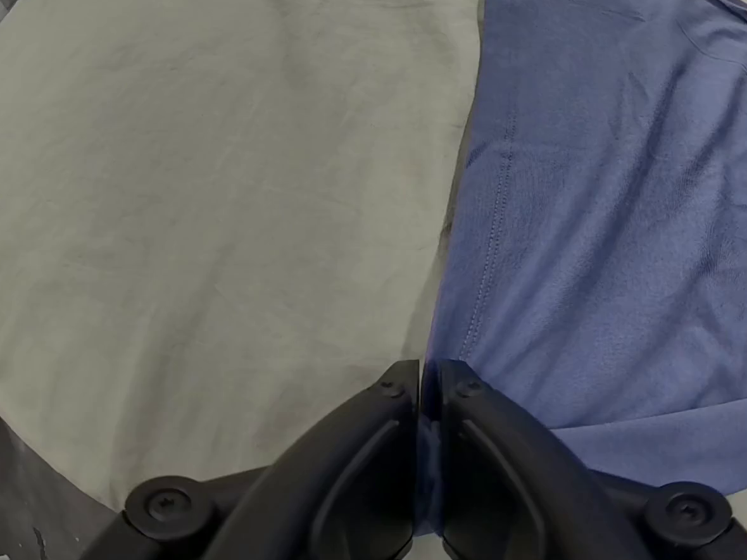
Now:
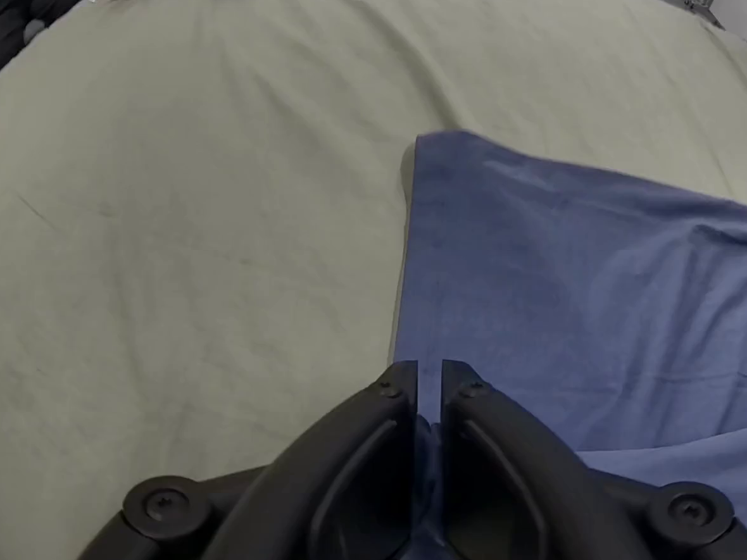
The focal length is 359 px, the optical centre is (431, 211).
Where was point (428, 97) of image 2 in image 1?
out of view
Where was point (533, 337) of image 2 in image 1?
out of view
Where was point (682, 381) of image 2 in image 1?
[700, 53]
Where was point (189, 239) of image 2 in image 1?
out of view
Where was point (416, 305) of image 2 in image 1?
out of view
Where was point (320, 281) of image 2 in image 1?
out of view
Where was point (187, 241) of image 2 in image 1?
out of view
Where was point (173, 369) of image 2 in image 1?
out of view
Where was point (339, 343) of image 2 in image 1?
out of view
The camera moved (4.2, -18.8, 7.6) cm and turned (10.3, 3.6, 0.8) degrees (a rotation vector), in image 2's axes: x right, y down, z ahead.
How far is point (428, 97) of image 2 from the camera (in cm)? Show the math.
Same point in image 1: out of view, so can't triangulate
Estimated depth ~ 28.1 cm
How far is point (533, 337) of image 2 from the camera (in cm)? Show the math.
Same point in image 1: out of view, so can't triangulate
Estimated depth ~ 17.7 cm
